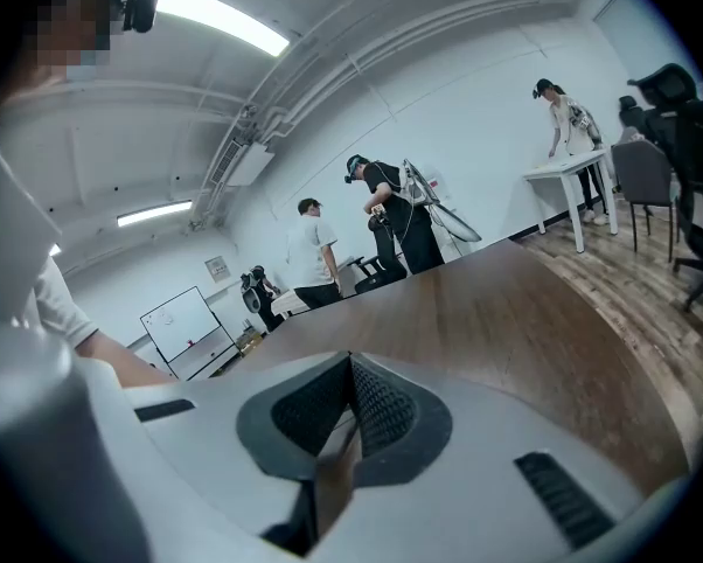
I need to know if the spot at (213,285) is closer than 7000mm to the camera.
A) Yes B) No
A
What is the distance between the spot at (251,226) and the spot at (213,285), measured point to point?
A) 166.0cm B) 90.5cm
A
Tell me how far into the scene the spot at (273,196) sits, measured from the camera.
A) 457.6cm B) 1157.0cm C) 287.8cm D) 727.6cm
C
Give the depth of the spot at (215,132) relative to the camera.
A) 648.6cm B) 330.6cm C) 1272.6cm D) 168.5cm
D
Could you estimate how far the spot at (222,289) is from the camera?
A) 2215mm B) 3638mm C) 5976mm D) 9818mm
B
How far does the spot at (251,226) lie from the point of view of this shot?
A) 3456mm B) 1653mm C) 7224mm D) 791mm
A
